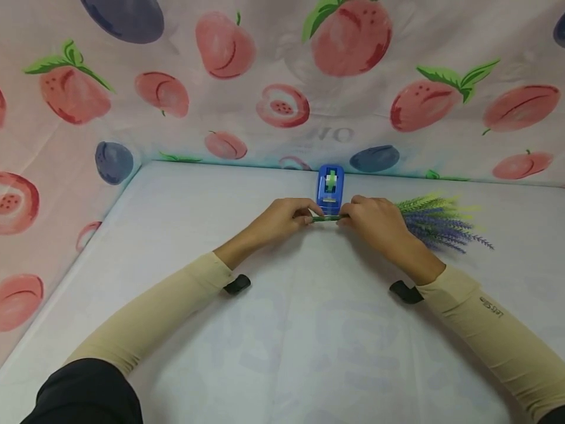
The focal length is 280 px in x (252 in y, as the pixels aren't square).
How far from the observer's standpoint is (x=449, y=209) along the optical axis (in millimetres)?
498

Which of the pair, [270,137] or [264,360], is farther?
[270,137]

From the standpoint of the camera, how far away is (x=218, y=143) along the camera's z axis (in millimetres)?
627

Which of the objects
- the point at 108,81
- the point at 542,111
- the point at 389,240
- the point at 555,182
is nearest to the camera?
the point at 389,240

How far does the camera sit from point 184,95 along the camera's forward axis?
513 millimetres

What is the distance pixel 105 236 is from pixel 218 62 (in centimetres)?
43.5

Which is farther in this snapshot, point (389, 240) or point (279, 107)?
point (279, 107)

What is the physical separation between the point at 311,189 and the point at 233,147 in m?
0.201

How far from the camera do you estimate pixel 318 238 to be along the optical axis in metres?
0.551

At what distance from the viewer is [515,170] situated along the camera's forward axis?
0.567 metres

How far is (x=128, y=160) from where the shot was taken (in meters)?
0.658

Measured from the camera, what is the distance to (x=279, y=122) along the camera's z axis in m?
0.542

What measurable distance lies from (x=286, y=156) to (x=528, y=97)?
0.434 m

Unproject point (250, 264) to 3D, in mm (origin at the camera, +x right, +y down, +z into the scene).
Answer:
(-59, 107, 523)

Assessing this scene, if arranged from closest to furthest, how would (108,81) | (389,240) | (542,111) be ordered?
1. (389,240)
2. (542,111)
3. (108,81)

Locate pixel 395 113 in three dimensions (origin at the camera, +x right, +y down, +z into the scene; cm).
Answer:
(19.0, -18.4, 47.1)

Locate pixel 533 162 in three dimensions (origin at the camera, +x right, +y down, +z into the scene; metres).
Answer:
(0.492, -0.107, 0.539)

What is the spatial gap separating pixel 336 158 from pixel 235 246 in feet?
1.054

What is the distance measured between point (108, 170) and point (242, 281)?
40.0 centimetres

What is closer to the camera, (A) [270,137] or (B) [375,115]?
(B) [375,115]

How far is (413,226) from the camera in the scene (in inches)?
18.61

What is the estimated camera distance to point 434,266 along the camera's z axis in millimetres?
382

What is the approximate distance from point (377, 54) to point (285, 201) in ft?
0.897
